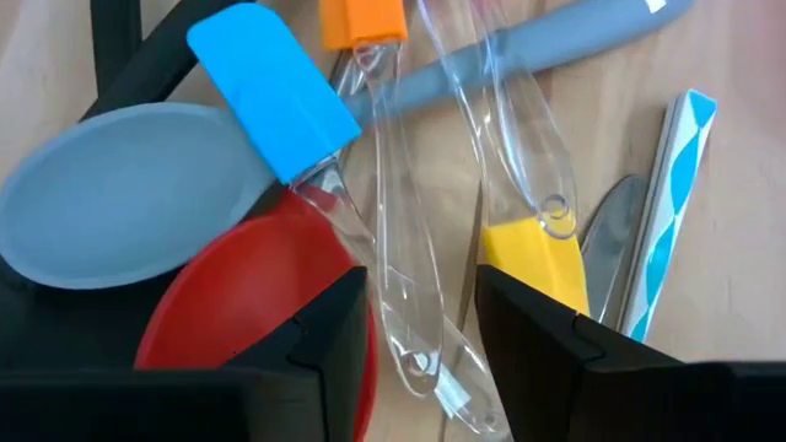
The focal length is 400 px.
Verify: TCP axis passes within 0.043m of the red spoon at (252, 301).
Nope.
For a straight-on approach to the grey spoon at (117, 184), what lateral and vertical repositioning does the gripper need first in m? No need to be exact.
Left: 0.10m, up: 0.02m.
How deep is the grey spoon at (117, 184) relative to the fingertips, in the gripper's pointing direction in m? No need to be exact.
About 0.03m.
